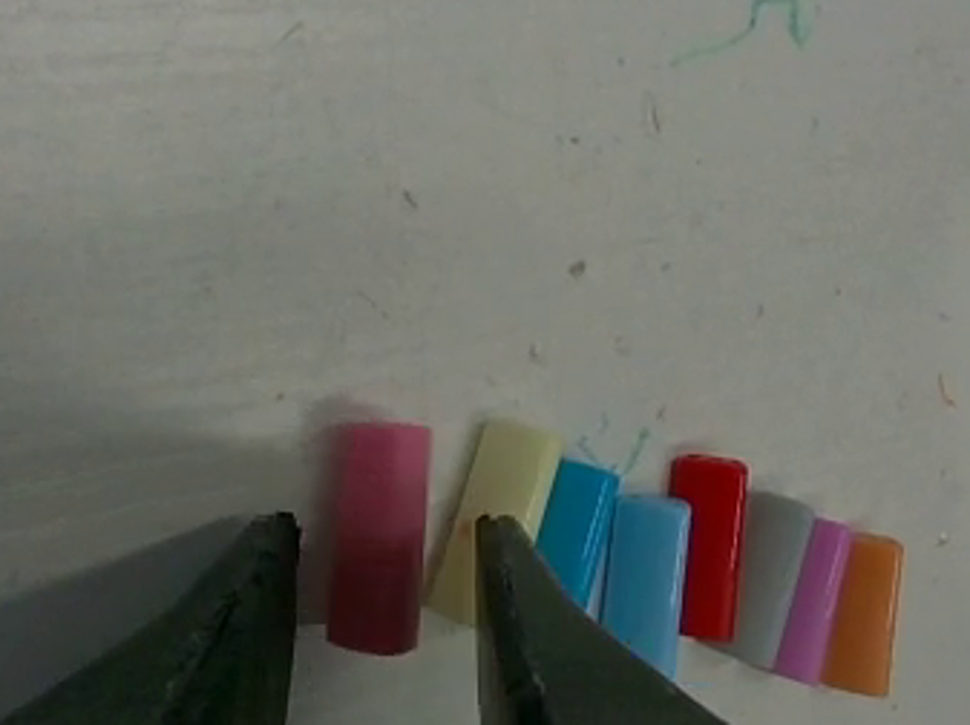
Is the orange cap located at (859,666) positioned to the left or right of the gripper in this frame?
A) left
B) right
B
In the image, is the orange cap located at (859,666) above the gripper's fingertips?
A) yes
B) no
B
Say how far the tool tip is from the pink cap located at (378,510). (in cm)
0.6 cm
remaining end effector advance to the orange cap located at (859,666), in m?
0.017 m
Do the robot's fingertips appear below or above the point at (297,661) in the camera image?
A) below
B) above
B
